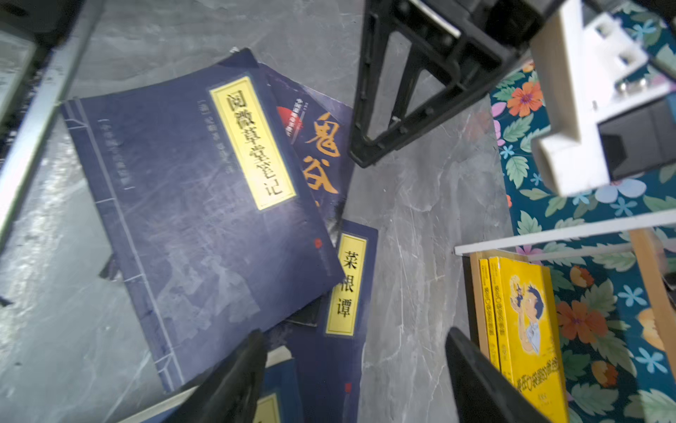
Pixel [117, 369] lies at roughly 14.9 cm from the camera.
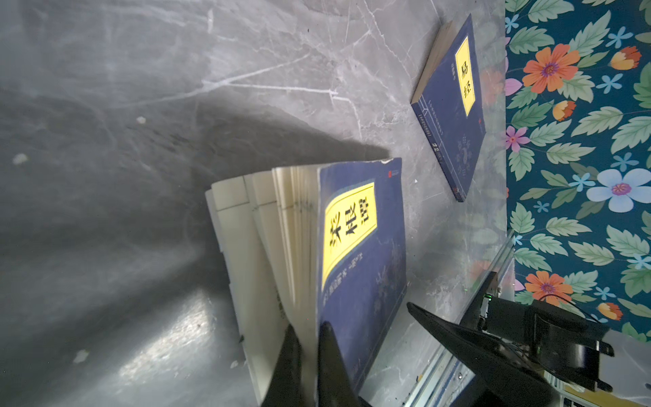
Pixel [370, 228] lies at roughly 15.3 cm from the camera.
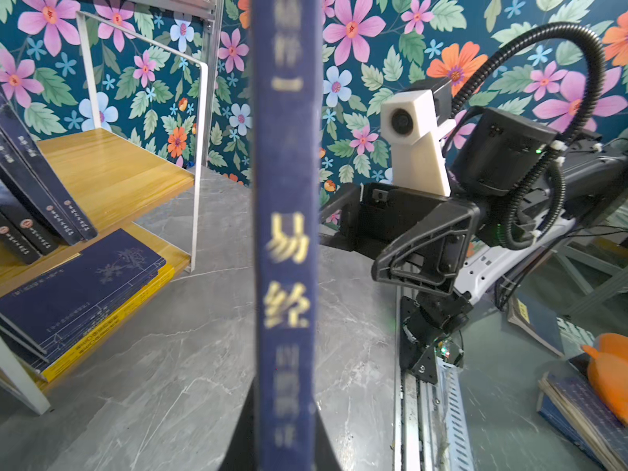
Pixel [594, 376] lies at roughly 66.5 cm from the camera.
